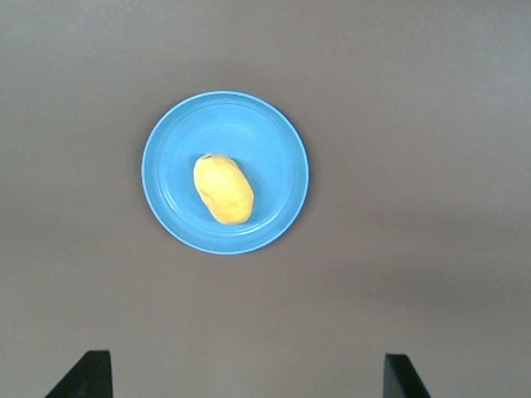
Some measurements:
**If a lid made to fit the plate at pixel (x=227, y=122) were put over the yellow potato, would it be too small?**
no

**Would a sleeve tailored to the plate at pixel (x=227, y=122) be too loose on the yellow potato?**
yes

